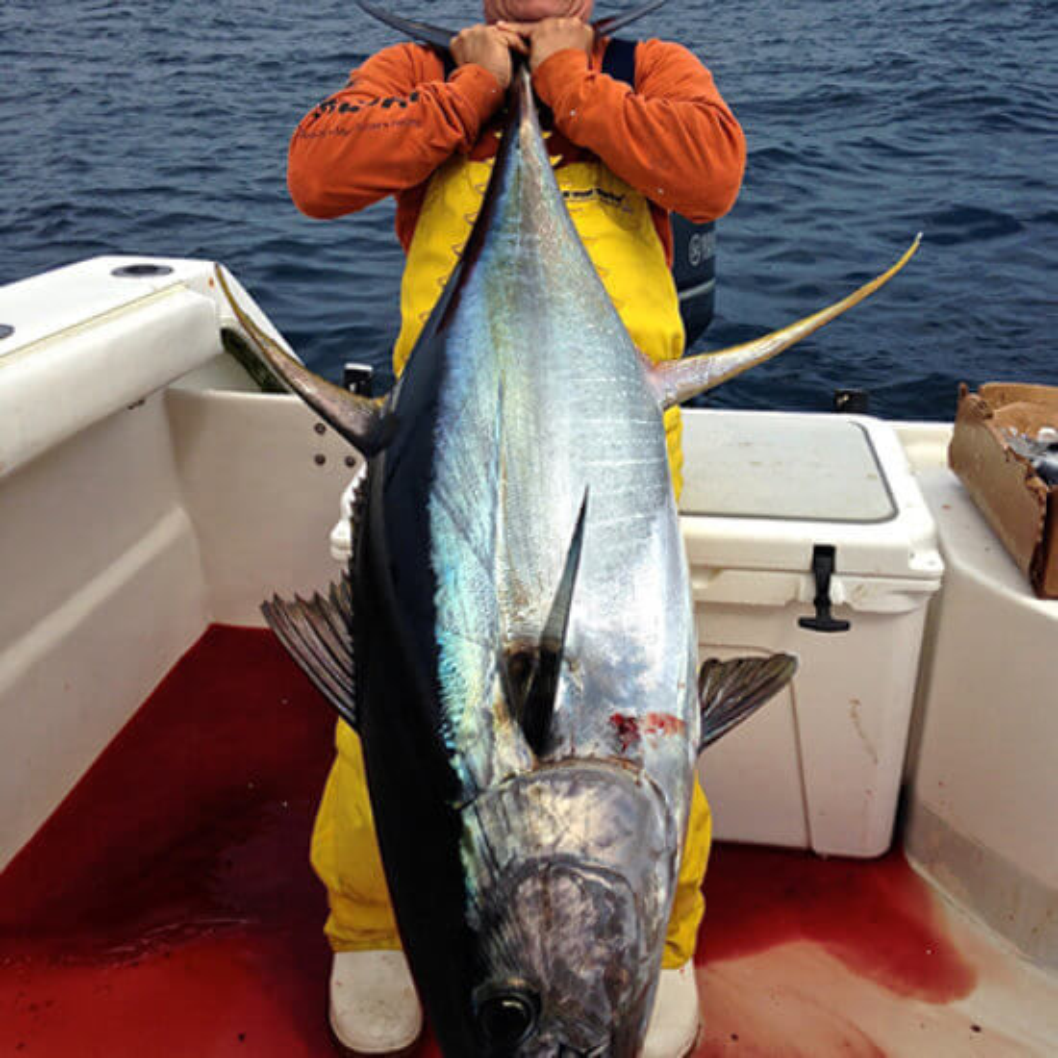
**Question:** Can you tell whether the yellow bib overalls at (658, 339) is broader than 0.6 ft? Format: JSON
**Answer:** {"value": true}

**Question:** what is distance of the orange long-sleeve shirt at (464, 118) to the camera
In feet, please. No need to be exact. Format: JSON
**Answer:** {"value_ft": 7}

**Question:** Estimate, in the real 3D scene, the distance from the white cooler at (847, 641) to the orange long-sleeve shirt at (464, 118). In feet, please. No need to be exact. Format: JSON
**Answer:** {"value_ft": 3}

